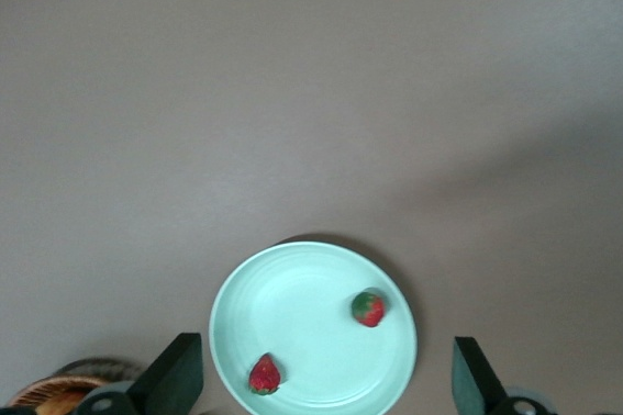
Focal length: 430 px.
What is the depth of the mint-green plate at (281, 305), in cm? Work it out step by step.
Physical span ≈ 19.8 cm
Edge pixels: (210, 338), (415, 338)
Apparent span = 415 − 210 = 205 px
Distance from the camera = focal length × physical span / apparent span = 430 × 19.8 / 205 = 41.5 cm
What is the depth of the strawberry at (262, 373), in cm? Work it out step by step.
Physical span ≈ 3.0 cm
Edge pixels: (252, 368), (279, 382)
Apparent span = √((279 − 252)² + (382 − 368)²) = 30 px
Distance from the camera = focal length × physical span / apparent span = 430 × 3.0 / 30 = 43.0 cm
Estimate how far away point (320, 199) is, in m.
0.408
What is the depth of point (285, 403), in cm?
42.9
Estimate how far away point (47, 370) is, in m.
0.465
